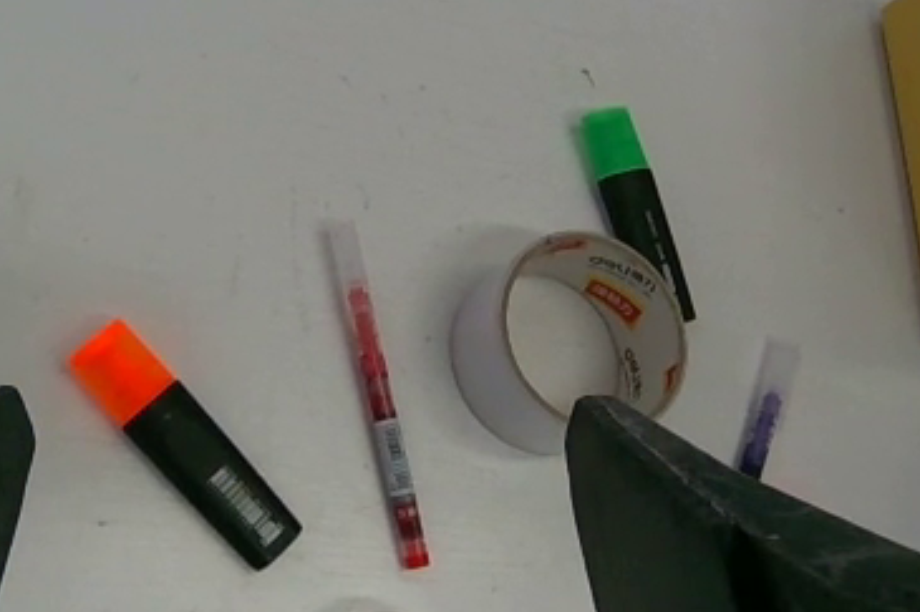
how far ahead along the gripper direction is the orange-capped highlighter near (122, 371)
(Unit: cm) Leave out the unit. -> 12.6
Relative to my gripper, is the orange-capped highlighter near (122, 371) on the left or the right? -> left
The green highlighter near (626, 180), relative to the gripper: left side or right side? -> right
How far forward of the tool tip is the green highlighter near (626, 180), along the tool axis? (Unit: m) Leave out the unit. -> 0.248
